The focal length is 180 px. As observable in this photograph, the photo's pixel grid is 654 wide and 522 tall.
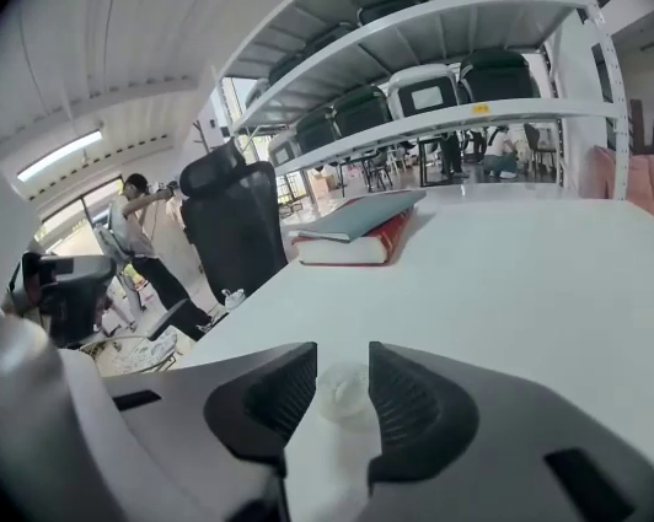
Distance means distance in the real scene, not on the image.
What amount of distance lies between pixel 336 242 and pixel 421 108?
2.670ft

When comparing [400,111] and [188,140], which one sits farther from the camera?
[188,140]

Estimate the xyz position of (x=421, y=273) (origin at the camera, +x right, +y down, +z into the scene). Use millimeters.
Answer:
(131, 18, 241)

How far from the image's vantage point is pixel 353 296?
9.74 inches

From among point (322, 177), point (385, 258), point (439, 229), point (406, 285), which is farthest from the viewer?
point (322, 177)

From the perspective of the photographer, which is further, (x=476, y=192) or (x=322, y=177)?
(x=322, y=177)

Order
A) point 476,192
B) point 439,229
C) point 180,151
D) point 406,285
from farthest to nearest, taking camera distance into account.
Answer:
point 180,151, point 476,192, point 439,229, point 406,285

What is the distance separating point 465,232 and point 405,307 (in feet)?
0.677

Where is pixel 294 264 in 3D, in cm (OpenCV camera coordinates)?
(-6.8, 0.8, 38.6)

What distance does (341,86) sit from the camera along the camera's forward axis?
975mm

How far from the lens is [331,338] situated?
0.199 metres

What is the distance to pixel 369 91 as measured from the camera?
685 millimetres

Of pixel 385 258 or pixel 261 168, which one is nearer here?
pixel 385 258

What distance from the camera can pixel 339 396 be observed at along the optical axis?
136 mm

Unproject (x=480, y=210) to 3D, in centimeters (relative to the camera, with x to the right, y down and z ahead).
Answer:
(34.2, -11.1, 33.1)

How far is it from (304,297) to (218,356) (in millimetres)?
146

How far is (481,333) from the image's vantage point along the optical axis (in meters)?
0.137

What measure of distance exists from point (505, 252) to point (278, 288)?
14.70 inches

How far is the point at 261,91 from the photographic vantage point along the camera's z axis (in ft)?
3.162

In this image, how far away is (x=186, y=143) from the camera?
3.147 m

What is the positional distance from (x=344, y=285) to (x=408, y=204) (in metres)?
0.195

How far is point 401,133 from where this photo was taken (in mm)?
615

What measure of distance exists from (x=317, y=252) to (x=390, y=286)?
0.146 meters
